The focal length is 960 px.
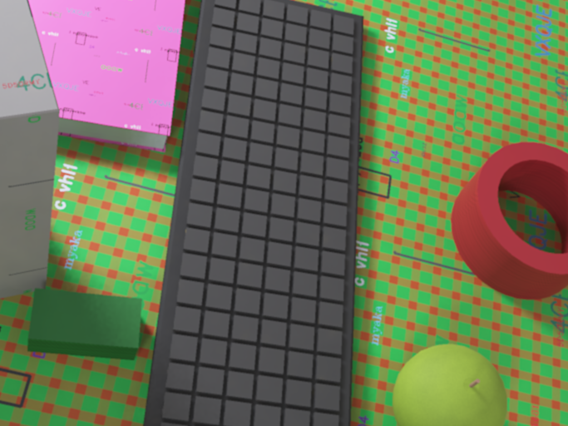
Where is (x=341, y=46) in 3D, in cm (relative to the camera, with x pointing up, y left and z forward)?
(13.0, -4.5, 74.6)

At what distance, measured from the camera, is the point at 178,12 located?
713mm

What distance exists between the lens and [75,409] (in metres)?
0.585

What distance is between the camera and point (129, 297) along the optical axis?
0.602 meters

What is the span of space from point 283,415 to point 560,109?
0.370m

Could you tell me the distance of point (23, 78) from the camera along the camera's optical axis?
43.7cm

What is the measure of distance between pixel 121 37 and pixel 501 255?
12.25 inches

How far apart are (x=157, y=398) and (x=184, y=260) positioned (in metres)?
0.094

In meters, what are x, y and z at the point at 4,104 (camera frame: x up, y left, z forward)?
(0.048, 0.124, 0.429)

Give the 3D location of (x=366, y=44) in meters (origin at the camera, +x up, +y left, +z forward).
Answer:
(0.136, -0.067, 0.775)

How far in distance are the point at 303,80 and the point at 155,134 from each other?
4.95 inches

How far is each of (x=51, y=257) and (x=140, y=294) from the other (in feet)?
0.203

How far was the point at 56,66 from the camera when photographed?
26.21 inches

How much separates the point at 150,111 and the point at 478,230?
0.805ft

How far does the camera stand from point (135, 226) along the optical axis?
0.651 meters

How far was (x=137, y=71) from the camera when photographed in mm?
681

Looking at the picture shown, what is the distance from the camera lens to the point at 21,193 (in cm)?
49.2

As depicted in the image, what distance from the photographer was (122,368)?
0.604m
